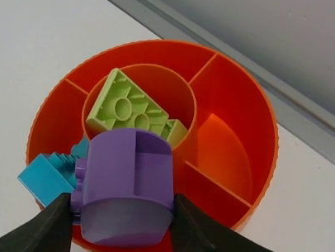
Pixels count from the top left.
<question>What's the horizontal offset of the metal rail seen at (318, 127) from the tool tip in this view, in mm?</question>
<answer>Right 177 millimetres</answer>
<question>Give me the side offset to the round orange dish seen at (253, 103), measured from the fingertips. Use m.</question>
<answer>Right 0.084 metres</answer>
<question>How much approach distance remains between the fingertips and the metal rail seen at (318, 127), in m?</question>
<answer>0.128 metres</answer>
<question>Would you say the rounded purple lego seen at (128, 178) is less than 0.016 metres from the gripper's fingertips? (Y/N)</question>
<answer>N</answer>
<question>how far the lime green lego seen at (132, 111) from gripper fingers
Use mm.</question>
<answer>59 millimetres</answer>
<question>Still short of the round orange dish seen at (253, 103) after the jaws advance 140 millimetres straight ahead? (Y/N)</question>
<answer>N</answer>
